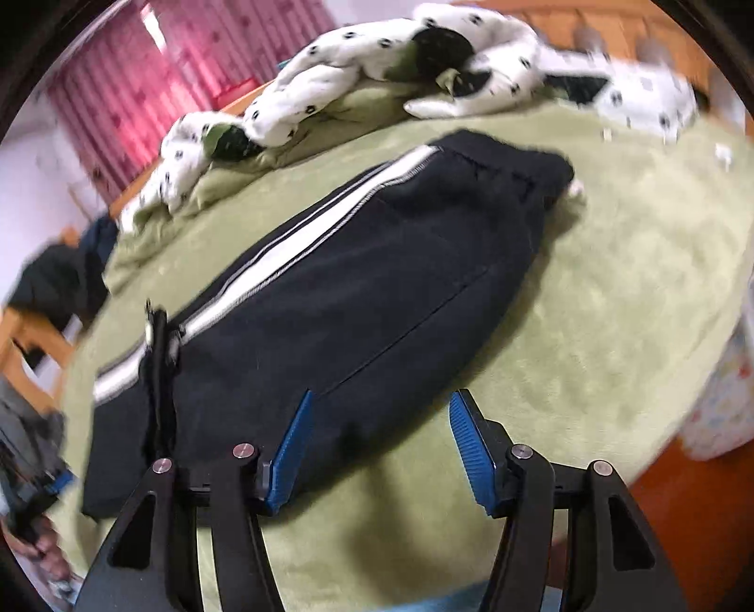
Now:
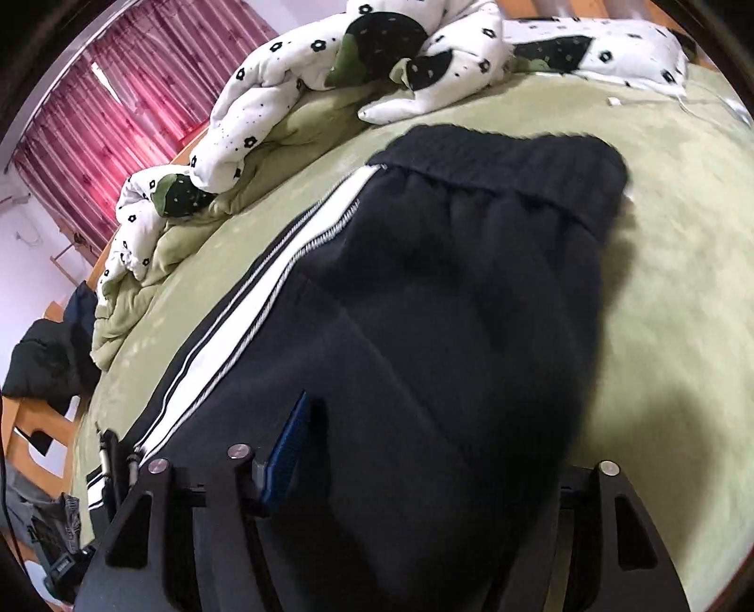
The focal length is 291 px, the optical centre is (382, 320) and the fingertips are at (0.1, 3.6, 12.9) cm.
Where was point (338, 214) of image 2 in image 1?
[406, 170]
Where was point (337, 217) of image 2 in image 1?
[406, 171]
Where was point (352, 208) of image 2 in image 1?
[418, 167]
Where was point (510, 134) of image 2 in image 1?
[519, 146]
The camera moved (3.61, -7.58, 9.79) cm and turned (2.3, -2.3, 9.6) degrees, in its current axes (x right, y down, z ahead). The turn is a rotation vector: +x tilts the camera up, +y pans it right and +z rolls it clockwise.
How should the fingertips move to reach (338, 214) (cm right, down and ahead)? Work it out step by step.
Match in image 1: (406, 170)
Lens distortion: large, but it mostly cancels out here
Without the rotation = (406, 170) rotated by (-2.3, 2.3, -9.6) degrees = (393, 181)
Disparity in x = 393 - 338 = 55 px
Pixels from centre = 393 - 382 = 11 px
Depth = (focal length * move right - pixels from centre * move ahead) / disparity = (291 * 3.61 - 11 * 9.79) / 55 = (1050.51 - 107.69) / 55 = 942.82 / 55 = 17.1 cm
Right of the camera: about -2.8 cm
Down from the camera: about -6.6 cm
Offset = (right, down, depth) - fingertips = (-2.8, -6.6, 17.1) - (0.1, 3.6, 12.9) = (-2.9, -10.2, 4.2) cm
If I closed now, would that point be between the fingertips? no
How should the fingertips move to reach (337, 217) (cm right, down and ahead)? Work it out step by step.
Match in image 1: (406, 171)
Lens distortion: large, but it mostly cancels out here
Without the rotation = (406, 171) rotated by (-2.3, 2.3, -9.6) degrees = (393, 182)
Disparity in x = 393 - 337 = 56 px
Pixels from centre = 393 - 382 = 11 px
Depth = (focal length * move right - pixels from centre * move ahead) / disparity = (291 * 3.61 - 11 * 9.79) / 56 = (1050.51 - 107.69) / 56 = 942.82 / 56 = 16.8 cm
Right of the camera: about -2.7 cm
Down from the camera: about -6.3 cm
Offset = (right, down, depth) - fingertips = (-2.7, -6.3, 16.8) - (0.1, 3.6, 12.9) = (-2.8, -9.9, 3.9) cm
If I closed now, would that point be between the fingertips? no
